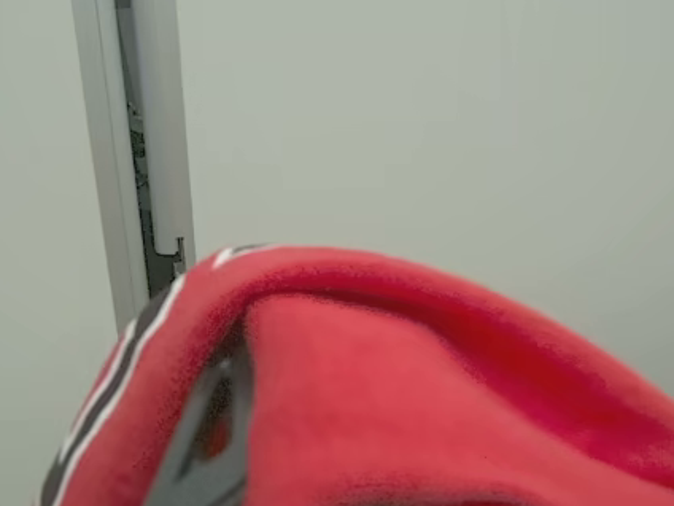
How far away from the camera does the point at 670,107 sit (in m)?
0.788

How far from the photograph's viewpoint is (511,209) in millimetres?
769

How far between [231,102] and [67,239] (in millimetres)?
176

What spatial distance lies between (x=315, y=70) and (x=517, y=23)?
187 mm

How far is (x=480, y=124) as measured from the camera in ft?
2.389

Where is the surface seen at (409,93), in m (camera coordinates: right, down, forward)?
(0.061, -0.138, 0.695)

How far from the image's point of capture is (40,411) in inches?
26.21

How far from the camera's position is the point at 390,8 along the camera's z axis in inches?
26.23

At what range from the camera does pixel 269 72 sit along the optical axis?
0.649m

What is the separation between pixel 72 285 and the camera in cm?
64.5

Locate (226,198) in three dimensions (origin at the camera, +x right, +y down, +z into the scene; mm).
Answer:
(-97, -47, 671)

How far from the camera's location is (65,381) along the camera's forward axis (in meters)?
0.666

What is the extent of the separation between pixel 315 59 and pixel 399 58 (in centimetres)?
7.5

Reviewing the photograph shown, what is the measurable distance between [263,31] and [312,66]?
0.165 feet

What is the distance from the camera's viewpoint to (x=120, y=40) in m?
0.619

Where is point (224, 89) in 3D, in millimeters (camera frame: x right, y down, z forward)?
(-93, -133, 643)

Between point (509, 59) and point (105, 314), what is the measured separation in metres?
0.421

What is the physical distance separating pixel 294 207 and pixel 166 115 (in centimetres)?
13.8
